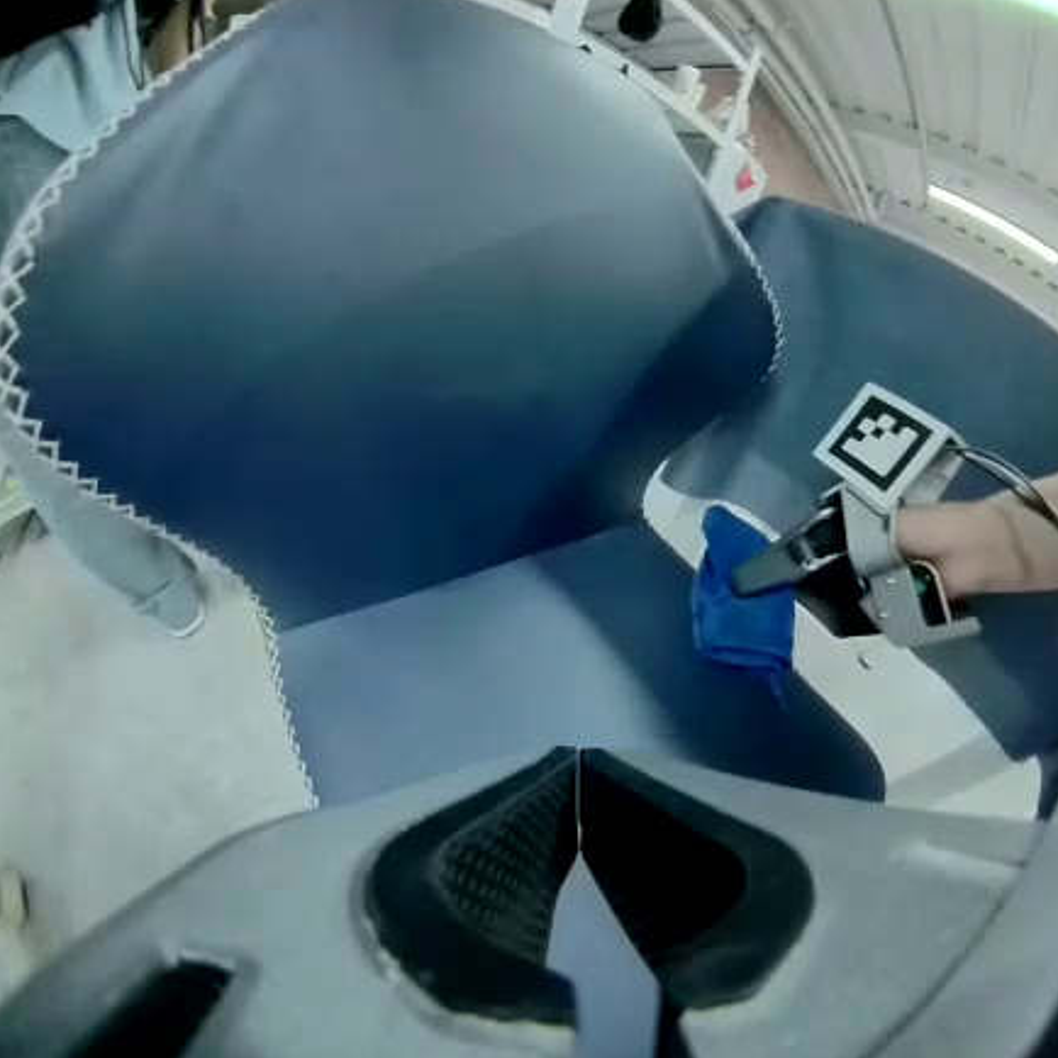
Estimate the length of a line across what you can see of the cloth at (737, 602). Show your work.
Physical span ≈ 8.3 cm
Edges: (693, 602), (793, 602)
Apparent span = 793 − 693 = 100 px
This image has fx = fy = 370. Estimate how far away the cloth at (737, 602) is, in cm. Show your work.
Distance from the camera = focal length × physical span / apparent span = 370 × 8.3 / 100 = 30.7 cm
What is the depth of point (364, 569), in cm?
22.7
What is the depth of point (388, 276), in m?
0.127
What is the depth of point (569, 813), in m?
0.097
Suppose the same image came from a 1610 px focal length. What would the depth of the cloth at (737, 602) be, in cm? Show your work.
Distance from the camera = focal length × physical span / apparent span = 1610 × 8.3 / 100 = 133.6 cm
